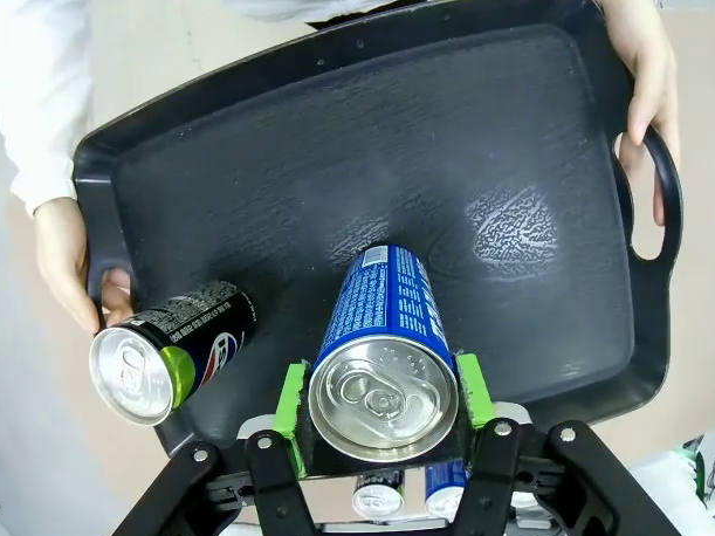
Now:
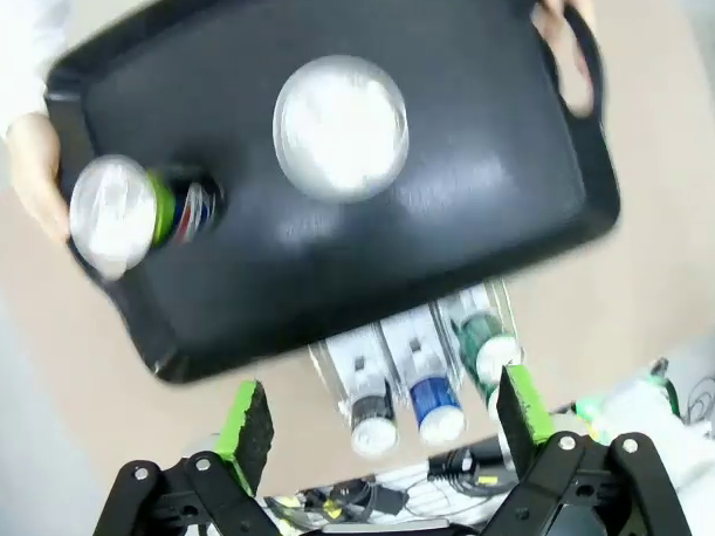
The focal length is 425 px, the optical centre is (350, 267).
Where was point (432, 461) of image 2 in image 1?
hidden
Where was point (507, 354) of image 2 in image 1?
hidden
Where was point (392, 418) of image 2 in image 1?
[399, 487]
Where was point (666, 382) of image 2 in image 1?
[697, 455]
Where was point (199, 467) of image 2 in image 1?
on the gripper
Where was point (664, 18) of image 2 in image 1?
out of view
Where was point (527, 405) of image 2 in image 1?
on the gripper
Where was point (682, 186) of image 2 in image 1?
out of view
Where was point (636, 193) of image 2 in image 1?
[701, 263]
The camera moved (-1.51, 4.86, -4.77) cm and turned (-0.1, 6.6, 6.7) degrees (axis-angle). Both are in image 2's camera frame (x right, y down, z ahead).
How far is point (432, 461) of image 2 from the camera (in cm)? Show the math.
In image 1: hidden, so can't triangulate
Depth by eye ≈ 74.3 cm
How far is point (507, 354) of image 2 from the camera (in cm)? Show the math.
In image 1: hidden, so can't triangulate
Depth by eye ≈ 38.9 cm
